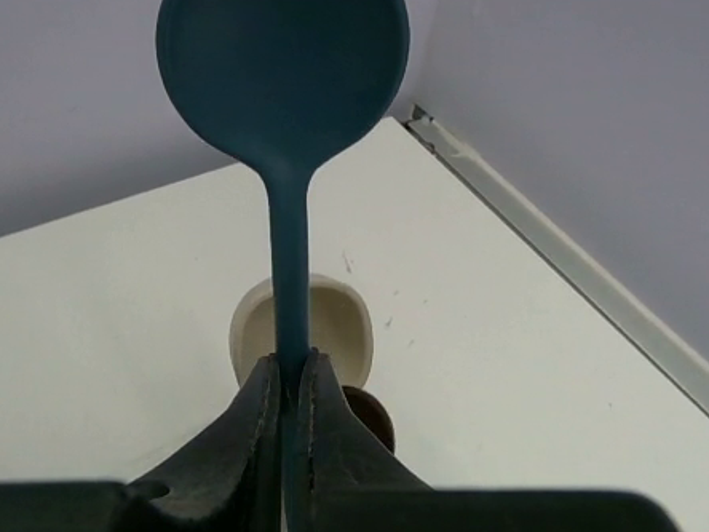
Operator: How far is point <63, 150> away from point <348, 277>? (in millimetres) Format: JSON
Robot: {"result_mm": 215}
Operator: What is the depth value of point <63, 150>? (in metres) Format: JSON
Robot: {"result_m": 0.426}
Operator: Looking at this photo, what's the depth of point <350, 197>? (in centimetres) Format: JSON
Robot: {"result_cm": 47.7}
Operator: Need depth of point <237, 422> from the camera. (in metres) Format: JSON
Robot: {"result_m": 0.100}
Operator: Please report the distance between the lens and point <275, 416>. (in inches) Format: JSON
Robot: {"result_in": 4.1}
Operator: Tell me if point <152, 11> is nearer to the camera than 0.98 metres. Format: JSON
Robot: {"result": true}
